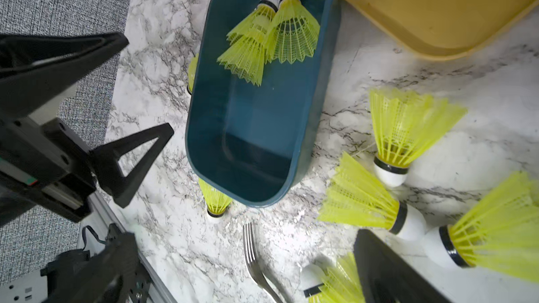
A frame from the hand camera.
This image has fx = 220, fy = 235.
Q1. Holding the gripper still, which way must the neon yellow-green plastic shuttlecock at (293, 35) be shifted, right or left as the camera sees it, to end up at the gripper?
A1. Left.

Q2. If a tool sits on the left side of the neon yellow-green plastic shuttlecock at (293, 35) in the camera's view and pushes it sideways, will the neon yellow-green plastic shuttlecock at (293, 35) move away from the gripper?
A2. Yes.

